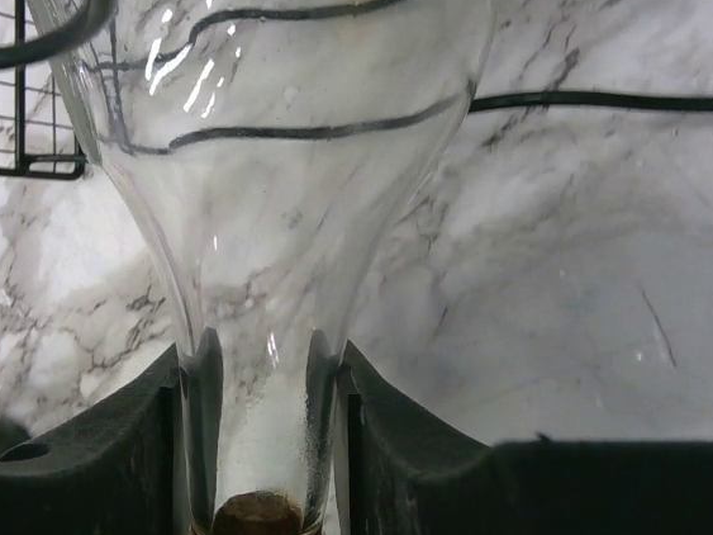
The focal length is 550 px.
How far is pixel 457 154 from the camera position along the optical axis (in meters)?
0.155

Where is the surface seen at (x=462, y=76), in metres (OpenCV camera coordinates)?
(0.027, -0.050, 0.150)

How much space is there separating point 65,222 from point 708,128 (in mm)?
230

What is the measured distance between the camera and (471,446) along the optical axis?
0.256ft

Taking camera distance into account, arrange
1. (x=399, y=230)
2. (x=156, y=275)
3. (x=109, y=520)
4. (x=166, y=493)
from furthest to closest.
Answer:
(x=156, y=275)
(x=399, y=230)
(x=166, y=493)
(x=109, y=520)

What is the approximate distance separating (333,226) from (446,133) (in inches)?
1.57

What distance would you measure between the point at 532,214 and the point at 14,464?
0.420 feet

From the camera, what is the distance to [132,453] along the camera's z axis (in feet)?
0.230

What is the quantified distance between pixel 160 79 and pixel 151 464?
0.401 ft

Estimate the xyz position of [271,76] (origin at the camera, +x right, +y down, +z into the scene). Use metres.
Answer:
(-0.024, -0.053, 0.152)

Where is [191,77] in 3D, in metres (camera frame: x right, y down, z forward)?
(-0.048, -0.055, 0.157)

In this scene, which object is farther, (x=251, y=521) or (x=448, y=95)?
(x=448, y=95)

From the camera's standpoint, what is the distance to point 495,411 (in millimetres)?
155

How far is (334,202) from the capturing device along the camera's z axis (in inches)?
6.22

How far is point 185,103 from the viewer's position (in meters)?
0.158

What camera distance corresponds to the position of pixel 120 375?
0.221 metres

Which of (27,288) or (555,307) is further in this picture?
(27,288)

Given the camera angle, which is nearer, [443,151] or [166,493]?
[166,493]

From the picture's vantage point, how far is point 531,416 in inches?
5.94

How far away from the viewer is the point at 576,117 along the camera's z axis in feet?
0.465

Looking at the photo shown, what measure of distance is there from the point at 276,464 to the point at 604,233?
9.5 centimetres

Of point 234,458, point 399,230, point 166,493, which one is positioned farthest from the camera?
point 399,230

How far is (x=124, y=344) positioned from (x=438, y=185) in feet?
0.474
